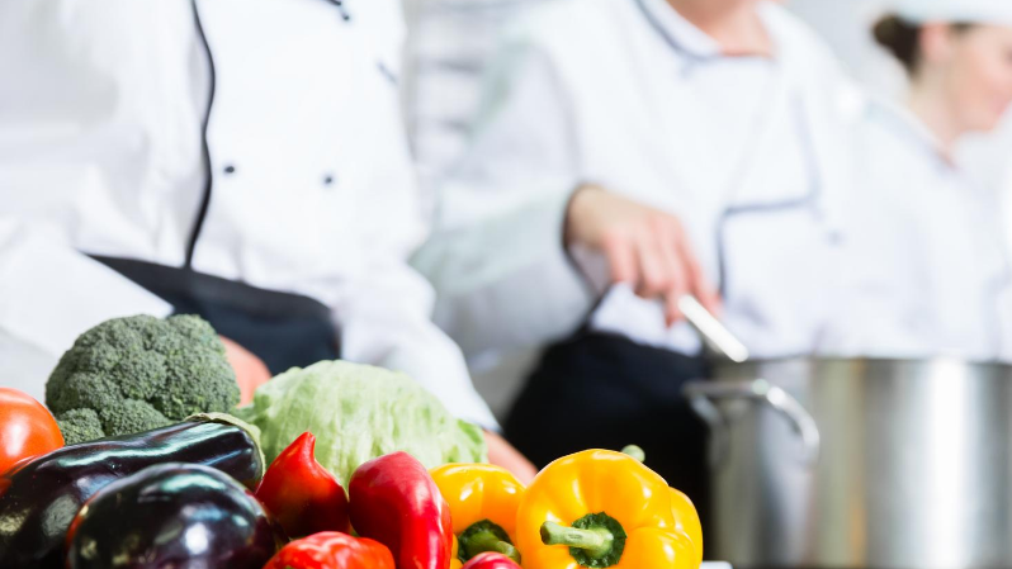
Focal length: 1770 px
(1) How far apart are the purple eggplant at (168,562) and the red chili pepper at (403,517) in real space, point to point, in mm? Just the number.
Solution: 124
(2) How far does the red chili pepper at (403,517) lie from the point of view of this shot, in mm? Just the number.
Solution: 859
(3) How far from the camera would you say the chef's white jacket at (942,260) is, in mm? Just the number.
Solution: 1884
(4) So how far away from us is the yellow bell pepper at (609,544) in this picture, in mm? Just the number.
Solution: 926
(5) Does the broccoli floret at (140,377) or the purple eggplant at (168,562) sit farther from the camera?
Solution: broccoli floret
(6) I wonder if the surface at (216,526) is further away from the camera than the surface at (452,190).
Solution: nope
